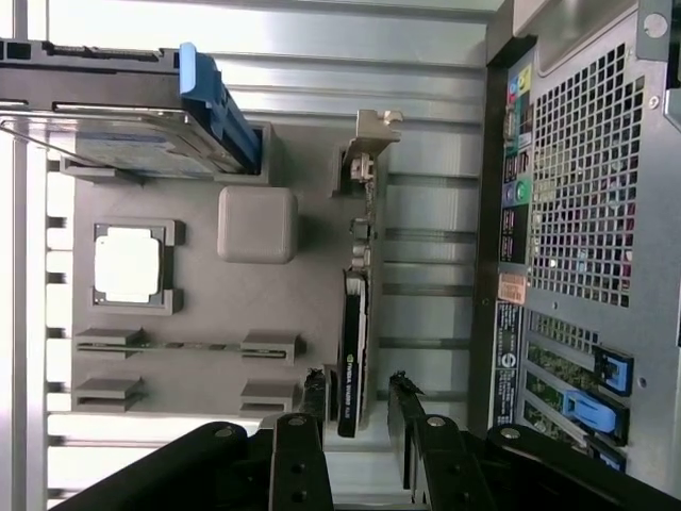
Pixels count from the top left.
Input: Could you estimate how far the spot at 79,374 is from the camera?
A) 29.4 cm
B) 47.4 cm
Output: A
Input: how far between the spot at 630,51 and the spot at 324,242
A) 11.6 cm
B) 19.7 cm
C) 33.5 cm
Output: B
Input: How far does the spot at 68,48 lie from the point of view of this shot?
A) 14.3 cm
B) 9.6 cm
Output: A
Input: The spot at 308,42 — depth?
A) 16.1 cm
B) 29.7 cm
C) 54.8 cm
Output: B
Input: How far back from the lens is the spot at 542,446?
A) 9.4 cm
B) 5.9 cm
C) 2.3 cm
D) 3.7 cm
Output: A
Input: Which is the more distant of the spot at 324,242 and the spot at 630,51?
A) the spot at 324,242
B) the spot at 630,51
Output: A
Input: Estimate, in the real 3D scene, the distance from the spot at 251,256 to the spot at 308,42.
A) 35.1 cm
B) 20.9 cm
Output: B
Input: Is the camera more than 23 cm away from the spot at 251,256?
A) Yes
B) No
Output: B
